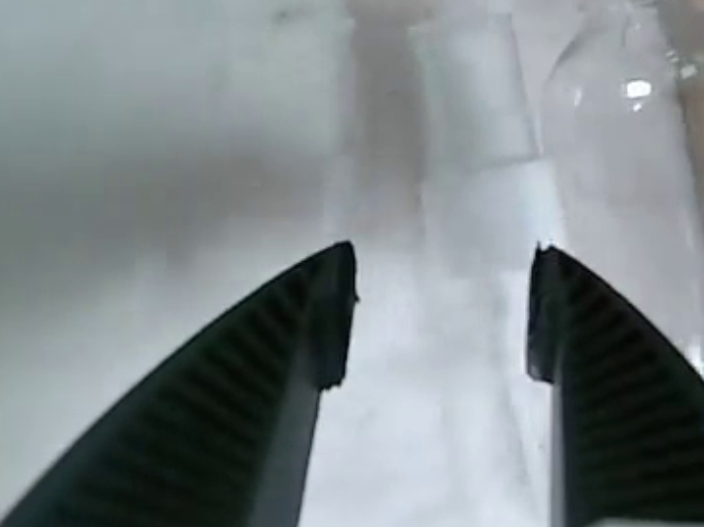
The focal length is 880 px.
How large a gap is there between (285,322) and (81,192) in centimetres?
4.4

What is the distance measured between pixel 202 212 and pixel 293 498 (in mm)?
54

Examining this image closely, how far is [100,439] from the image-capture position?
97 millimetres

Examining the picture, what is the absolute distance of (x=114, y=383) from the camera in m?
0.14

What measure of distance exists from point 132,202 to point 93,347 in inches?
0.90

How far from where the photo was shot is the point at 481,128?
16.5 centimetres

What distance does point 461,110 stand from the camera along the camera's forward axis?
16.3 cm

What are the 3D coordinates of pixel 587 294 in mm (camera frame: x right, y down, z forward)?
(33, 4, 122)

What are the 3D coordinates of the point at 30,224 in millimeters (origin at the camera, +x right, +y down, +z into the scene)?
(-47, -6, 137)

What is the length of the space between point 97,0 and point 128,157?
0.03 metres

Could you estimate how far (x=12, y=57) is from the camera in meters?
0.14

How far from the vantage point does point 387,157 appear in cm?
15.8

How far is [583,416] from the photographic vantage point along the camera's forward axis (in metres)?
0.10

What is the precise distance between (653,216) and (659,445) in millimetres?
91

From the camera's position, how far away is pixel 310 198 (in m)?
0.15

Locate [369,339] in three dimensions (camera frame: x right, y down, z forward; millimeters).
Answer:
(3, 14, 159)

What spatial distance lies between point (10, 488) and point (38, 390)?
0.047 ft

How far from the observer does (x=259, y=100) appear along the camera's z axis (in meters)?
0.15
